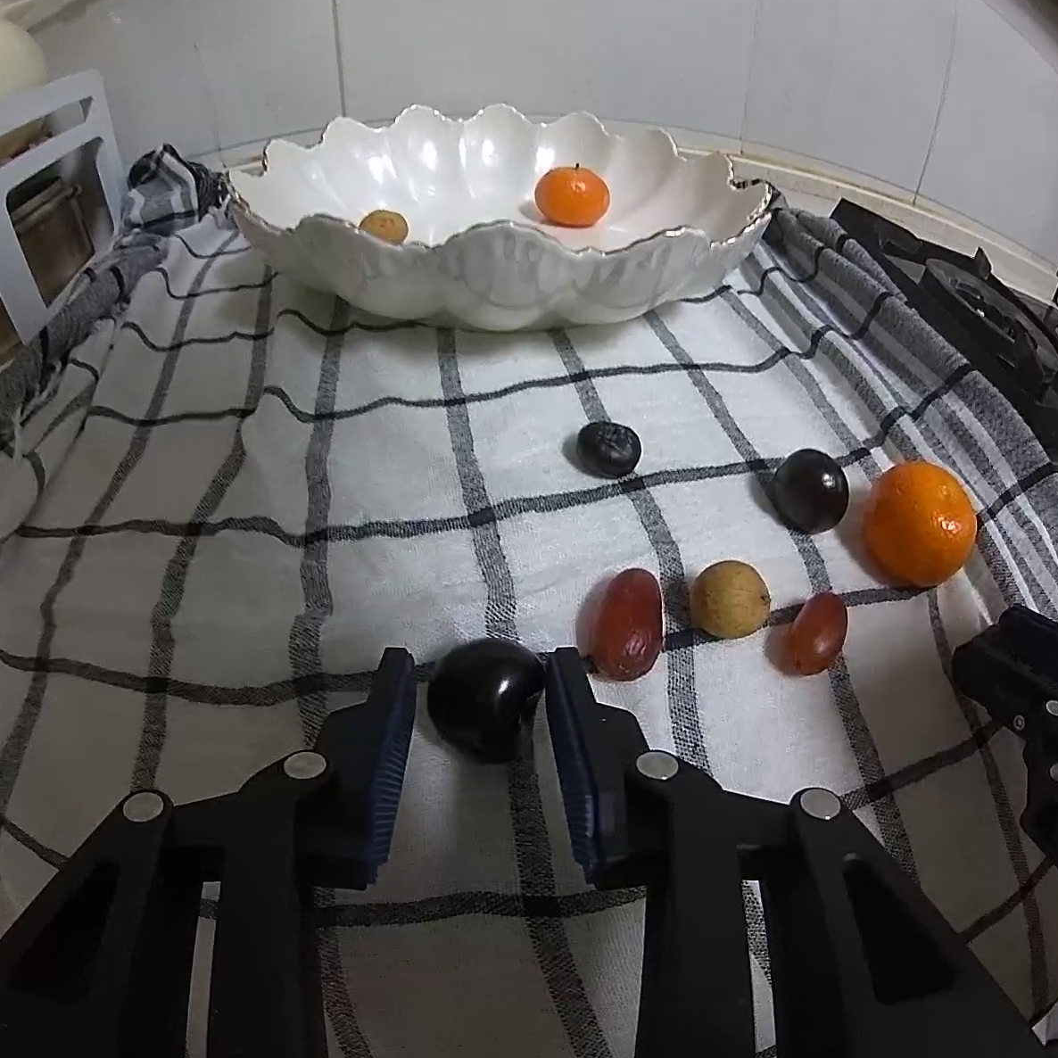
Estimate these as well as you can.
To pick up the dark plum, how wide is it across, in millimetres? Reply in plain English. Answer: Something like 23 mm.
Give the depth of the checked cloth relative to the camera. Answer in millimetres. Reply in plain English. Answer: Somewhere near 187 mm.
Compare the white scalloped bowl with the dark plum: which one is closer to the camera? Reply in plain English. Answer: Pretty sure it's the dark plum.
